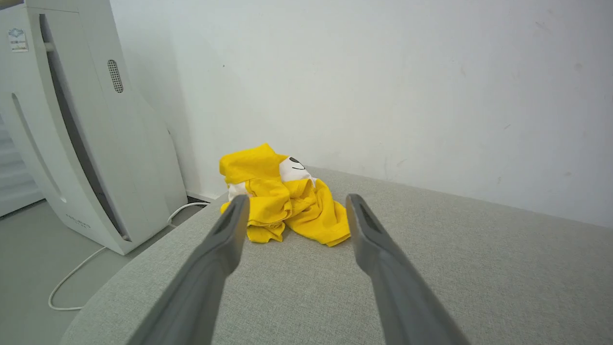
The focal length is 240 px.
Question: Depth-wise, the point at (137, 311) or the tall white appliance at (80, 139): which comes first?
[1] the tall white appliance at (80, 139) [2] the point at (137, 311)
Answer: 2

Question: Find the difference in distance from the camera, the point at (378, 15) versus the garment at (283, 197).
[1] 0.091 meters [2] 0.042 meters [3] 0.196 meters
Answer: 3

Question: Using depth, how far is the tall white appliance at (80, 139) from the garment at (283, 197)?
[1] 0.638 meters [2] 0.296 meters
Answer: 1

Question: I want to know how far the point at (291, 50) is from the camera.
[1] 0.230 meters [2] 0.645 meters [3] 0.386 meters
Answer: 2

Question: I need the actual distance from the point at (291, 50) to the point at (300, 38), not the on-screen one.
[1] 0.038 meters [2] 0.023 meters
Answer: 1

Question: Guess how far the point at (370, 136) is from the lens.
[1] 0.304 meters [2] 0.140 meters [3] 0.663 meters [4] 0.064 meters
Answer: 3

